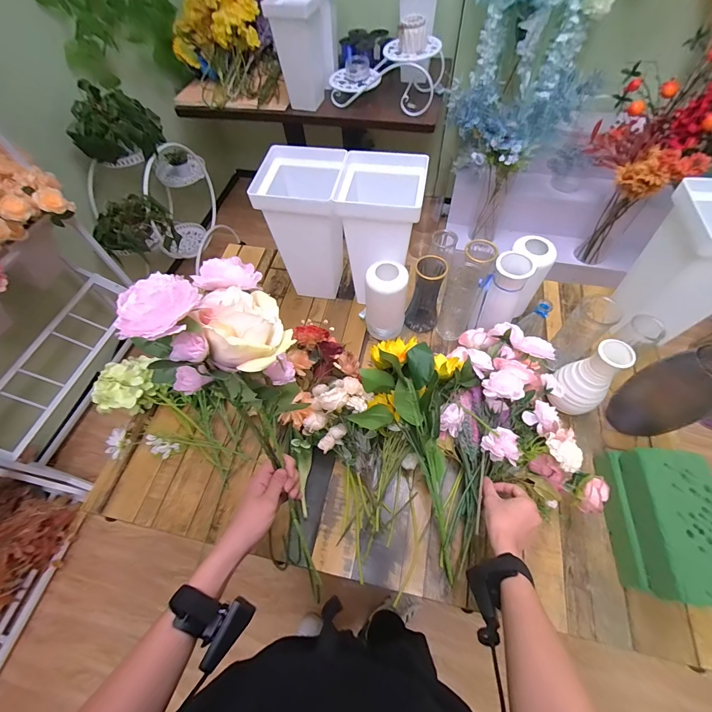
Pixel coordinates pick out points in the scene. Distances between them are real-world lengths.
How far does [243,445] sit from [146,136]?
125.4 centimetres

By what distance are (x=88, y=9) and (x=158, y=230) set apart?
724mm

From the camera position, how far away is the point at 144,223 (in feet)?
4.510

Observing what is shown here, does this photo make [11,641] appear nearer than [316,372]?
No

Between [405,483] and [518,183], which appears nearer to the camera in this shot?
[405,483]

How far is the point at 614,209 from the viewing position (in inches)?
59.31

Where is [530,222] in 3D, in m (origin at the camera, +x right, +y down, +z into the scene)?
(0.919, -0.704, 1.825)

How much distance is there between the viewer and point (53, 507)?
1241 millimetres

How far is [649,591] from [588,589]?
0.089 m

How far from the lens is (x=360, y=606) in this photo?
1.147m

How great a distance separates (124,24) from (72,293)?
108.5 cm

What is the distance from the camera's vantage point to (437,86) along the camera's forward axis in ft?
4.648

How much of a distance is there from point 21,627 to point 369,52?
261.8cm

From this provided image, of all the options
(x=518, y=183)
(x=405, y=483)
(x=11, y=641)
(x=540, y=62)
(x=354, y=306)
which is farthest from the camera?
(x=518, y=183)

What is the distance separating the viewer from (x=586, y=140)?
51.84 inches

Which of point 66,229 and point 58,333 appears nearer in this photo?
point 66,229

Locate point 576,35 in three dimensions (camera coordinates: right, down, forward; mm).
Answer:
(843, -1224, 1321)

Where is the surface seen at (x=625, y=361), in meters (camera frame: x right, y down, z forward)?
(0.478, 0.009, 0.613)

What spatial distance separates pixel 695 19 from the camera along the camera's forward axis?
1273mm

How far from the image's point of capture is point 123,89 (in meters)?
1.375

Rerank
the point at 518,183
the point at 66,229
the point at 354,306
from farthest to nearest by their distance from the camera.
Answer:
the point at 518,183 > the point at 66,229 > the point at 354,306

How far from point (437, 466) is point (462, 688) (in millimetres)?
915

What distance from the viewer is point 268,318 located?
312mm
